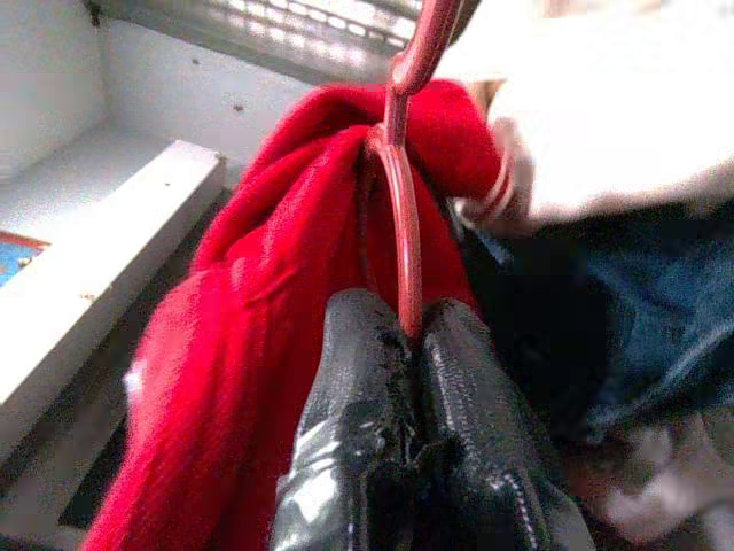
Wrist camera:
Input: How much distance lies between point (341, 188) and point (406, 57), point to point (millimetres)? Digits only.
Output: 43
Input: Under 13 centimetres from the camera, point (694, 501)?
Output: No.
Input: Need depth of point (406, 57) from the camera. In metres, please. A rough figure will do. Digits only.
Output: 0.08
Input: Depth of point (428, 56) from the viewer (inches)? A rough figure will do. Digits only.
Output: 3
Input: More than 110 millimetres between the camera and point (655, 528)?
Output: Yes.
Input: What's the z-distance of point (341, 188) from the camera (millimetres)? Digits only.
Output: 120
